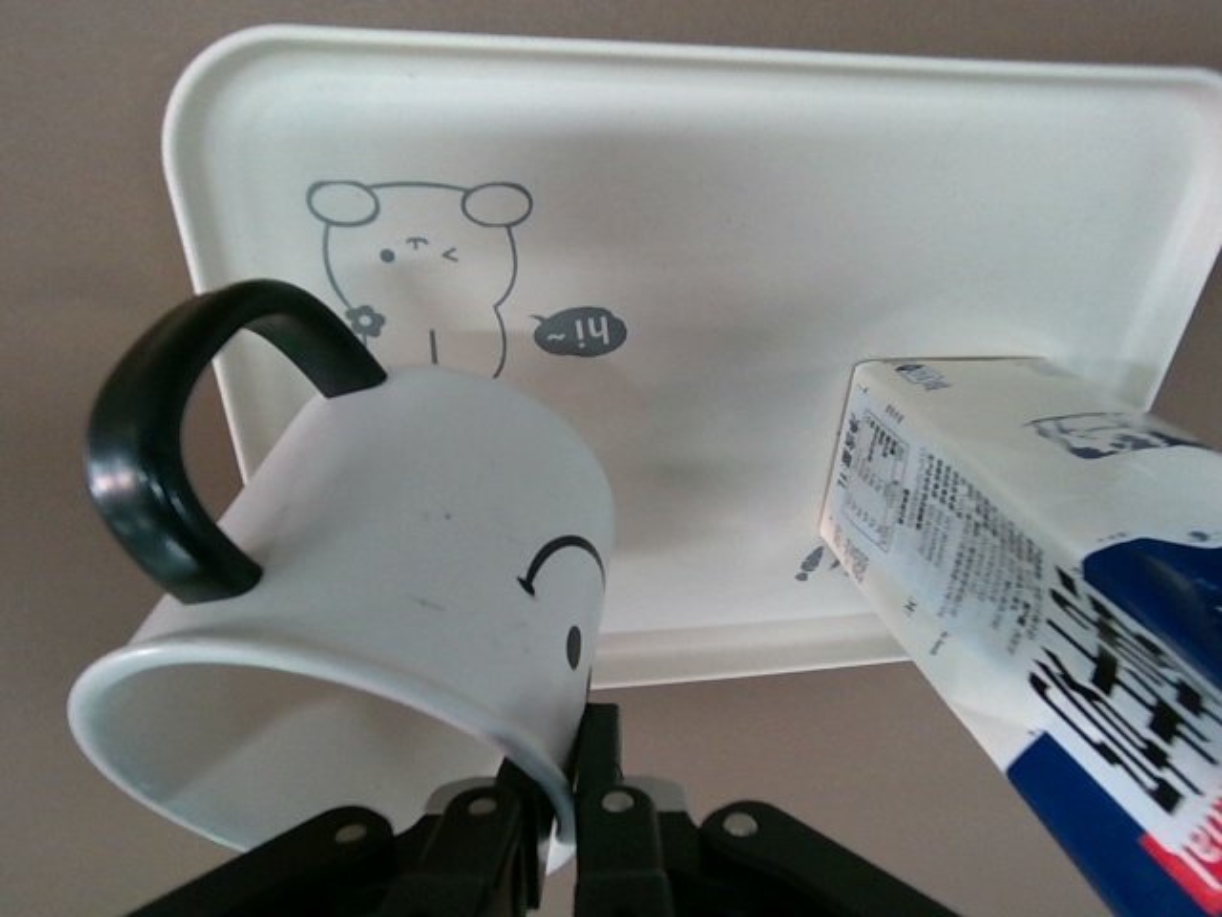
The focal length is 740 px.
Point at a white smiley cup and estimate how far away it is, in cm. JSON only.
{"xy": [392, 639], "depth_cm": 11.3}
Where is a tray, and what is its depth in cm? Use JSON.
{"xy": [663, 237], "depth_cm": 21.5}
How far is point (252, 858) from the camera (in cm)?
10.3
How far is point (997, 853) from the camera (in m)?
0.419
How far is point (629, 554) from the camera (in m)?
0.271
